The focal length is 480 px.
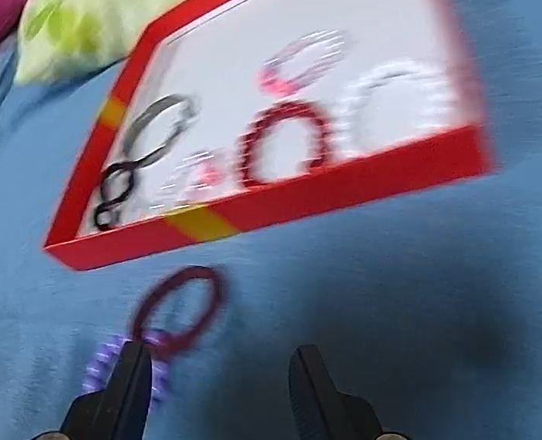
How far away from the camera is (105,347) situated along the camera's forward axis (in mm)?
239

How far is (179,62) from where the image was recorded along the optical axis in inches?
15.50

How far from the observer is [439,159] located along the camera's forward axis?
0.179m

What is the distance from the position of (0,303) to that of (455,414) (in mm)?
357

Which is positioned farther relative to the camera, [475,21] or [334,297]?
[475,21]

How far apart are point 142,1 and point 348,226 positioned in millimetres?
351

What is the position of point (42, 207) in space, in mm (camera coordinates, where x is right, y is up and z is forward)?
(-210, 12, 402)

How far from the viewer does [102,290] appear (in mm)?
276

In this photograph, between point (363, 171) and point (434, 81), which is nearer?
point (363, 171)

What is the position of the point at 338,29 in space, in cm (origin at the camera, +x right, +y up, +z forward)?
(4.6, 12.2, 28.8)

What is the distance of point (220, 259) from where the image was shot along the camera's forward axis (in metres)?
0.235

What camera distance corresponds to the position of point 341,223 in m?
0.208

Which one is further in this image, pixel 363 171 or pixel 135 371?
pixel 363 171

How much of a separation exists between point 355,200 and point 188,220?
82 millimetres

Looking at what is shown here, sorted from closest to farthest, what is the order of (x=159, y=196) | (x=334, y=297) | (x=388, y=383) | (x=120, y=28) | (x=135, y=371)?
(x=135, y=371)
(x=388, y=383)
(x=334, y=297)
(x=159, y=196)
(x=120, y=28)

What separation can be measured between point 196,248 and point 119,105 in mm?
194

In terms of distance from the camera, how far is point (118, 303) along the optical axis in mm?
260

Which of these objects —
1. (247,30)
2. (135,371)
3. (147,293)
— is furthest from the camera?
(247,30)

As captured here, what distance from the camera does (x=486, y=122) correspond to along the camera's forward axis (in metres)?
0.195

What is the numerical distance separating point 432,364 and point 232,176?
0.153m

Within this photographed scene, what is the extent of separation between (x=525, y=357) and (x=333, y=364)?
2.82 inches

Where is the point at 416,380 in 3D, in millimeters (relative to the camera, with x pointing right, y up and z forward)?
(51, -54, 152)

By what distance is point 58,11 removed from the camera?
0.468 metres
